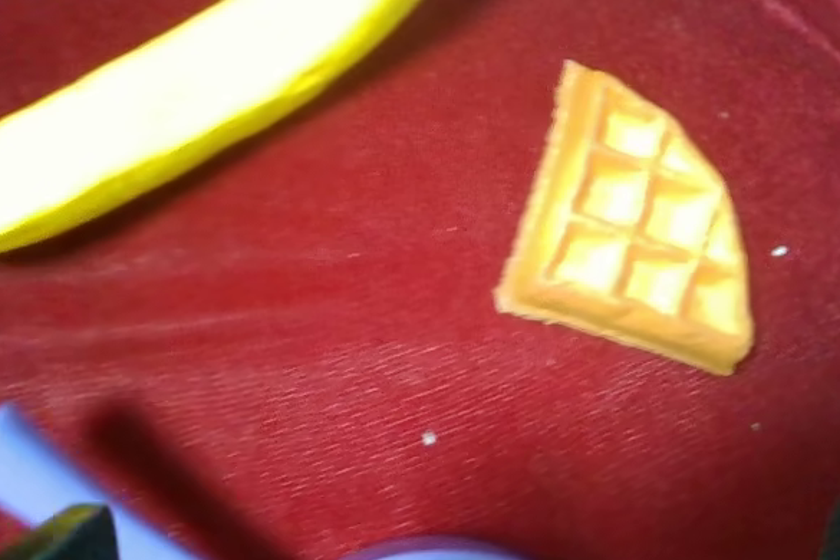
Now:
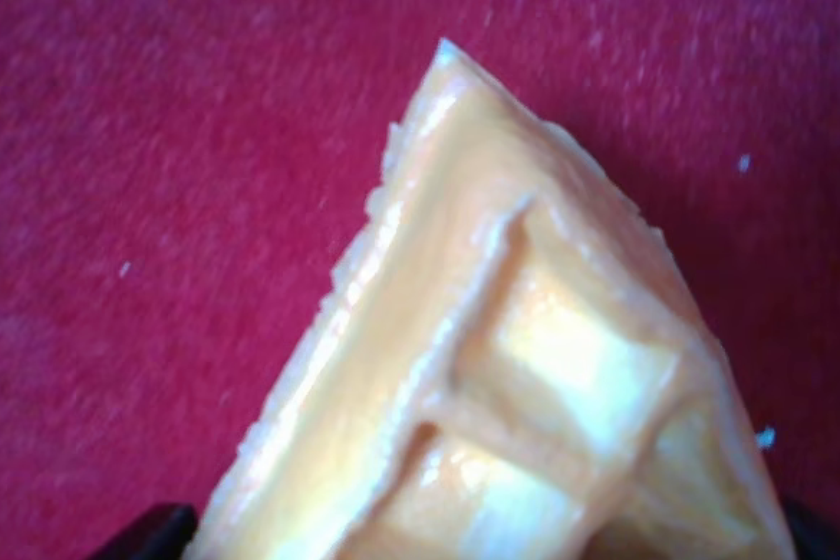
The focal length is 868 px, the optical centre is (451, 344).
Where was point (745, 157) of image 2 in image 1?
[722, 113]
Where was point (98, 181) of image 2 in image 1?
[431, 190]
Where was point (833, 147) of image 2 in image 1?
[762, 100]
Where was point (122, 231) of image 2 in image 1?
[445, 212]
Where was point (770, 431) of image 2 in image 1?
[781, 247]
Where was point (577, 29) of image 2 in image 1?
[629, 75]
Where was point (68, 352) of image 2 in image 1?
[428, 277]
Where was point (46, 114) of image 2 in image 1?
[406, 164]
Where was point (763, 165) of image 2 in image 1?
[732, 116]
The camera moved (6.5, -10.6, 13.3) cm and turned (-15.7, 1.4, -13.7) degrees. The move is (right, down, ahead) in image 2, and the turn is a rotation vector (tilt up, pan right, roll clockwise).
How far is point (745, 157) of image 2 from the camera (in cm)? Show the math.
In image 1: (722, 113)
Lens distortion: small
Without the rotation = (722, 113) rotated by (15.7, -1.4, 13.7) degrees = (809, -83)
Disparity in y = -83 - 157 = -240 px
Pixels from centre = -83 - 344 = -427 px
Depth = (focal length * move down - pixels from centre * move ahead) / disparity = (868 * (-10.6) - (-427) * 13.3) / (-240) = (-9200.8 - (-5679.1)) / (-240) = -3521.7 / (-240) = 14.7 cm
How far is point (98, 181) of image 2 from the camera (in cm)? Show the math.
In image 1: (431, 190)
Lens distortion: small
Without the rotation = (431, 190) rotated by (15.7, -1.4, 13.7) degrees = (478, -76)
Disparity in x = 478 - 98 = 380 px
Pixels from centre = 478 - 451 = 27 px
Depth = (focal length * move right - pixels from centre * move ahead) / disparity = (868 * 6.5 - 27 * 13.3) / 380 = (5642 - 359.1) / 380 = 5282.9 / 380 = 13.9 cm
